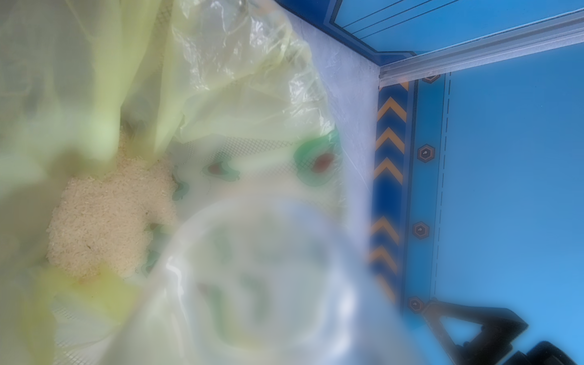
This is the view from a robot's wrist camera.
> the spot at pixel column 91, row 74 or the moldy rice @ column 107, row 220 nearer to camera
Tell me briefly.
Going with the spot at pixel column 91, row 74.
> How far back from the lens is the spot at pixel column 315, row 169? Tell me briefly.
Roughly 20.3cm from the viewpoint.
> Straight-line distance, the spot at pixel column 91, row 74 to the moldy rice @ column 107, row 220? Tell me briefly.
Just about 20.5cm.
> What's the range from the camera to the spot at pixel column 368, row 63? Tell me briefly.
Approximately 75.4cm.
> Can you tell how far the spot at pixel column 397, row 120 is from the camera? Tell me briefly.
Roughly 84.8cm from the viewpoint.
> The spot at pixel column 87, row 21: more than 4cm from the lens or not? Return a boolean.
True
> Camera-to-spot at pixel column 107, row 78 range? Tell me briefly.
About 13.1cm from the camera.
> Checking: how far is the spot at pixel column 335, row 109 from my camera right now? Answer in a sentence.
I'd say 64.6cm.
